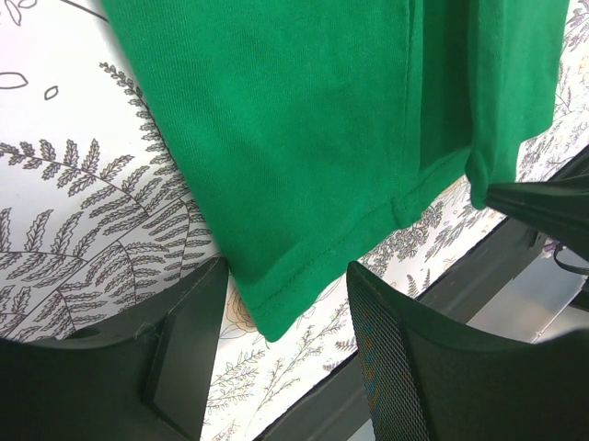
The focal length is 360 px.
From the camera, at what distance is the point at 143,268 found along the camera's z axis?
0.433 ft

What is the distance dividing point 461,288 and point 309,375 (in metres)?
0.19

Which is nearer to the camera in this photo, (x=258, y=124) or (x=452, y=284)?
(x=258, y=124)

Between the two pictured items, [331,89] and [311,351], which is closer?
[331,89]

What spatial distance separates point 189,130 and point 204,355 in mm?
72

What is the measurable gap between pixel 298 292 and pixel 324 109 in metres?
0.09

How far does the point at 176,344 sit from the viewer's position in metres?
0.09

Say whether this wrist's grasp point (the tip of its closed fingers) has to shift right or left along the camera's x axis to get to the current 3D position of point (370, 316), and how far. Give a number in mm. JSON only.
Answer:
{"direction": "right", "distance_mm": 25}

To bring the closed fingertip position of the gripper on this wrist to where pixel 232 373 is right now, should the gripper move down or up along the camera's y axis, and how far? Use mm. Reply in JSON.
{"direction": "down", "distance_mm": 62}

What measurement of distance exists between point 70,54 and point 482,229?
31.7 cm

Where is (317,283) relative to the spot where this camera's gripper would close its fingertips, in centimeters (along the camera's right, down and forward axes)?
(1.7, 1.3, 3.6)

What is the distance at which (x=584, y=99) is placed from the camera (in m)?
0.31

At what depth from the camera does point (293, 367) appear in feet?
0.74

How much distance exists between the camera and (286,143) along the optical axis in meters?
0.14

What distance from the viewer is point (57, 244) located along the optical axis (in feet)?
0.36

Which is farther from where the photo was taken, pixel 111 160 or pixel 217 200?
pixel 217 200

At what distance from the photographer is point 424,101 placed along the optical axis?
0.17 meters

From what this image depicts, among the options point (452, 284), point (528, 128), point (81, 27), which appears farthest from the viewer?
point (452, 284)

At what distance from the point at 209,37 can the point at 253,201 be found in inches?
2.35

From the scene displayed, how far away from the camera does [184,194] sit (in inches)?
5.04

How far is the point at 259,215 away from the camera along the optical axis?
5.79 inches

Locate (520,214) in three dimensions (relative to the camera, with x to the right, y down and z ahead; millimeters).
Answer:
(103, -4, 157)

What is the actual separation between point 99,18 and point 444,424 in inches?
4.67

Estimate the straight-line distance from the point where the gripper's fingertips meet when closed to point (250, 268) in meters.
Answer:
0.02

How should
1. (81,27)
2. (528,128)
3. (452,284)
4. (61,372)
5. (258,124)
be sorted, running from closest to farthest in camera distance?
(61,372), (81,27), (258,124), (528,128), (452,284)

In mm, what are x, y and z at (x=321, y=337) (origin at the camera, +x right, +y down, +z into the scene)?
(22, 73, 230)

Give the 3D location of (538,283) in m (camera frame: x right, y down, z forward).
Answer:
(0.384, 0.091, 0.545)
